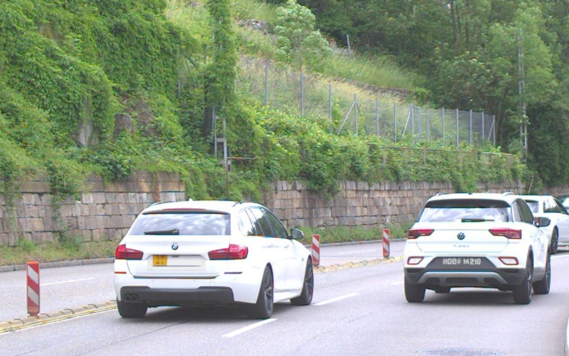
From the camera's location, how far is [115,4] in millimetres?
49022

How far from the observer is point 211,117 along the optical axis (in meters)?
53.6

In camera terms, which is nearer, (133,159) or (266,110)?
(133,159)

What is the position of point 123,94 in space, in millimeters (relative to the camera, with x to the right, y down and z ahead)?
(-3946, -2022, 45374)

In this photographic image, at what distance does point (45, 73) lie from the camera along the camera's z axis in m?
43.9

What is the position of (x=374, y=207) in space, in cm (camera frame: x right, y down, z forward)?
(295, 94, 6081)

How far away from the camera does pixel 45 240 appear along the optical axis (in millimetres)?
40064

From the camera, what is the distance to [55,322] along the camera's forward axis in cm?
2208

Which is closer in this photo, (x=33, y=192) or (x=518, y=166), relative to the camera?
(x=33, y=192)

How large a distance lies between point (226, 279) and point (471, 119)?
57666mm

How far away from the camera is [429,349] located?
1856 cm

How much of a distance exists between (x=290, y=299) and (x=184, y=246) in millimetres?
2443

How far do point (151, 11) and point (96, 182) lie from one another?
9.07m

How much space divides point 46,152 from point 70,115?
2395 millimetres

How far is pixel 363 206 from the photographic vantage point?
196 feet

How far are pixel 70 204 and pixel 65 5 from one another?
666 centimetres

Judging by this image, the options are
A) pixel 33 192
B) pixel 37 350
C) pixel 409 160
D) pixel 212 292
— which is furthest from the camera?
pixel 409 160

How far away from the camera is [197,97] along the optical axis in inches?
2138

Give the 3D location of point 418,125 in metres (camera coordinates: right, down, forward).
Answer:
(5.42, -2.10, 75.34)

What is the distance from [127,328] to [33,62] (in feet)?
77.5

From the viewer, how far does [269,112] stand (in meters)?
55.2

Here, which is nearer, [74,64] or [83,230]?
[83,230]

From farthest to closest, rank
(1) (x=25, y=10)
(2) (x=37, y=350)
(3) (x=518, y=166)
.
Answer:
(3) (x=518, y=166) > (1) (x=25, y=10) > (2) (x=37, y=350)
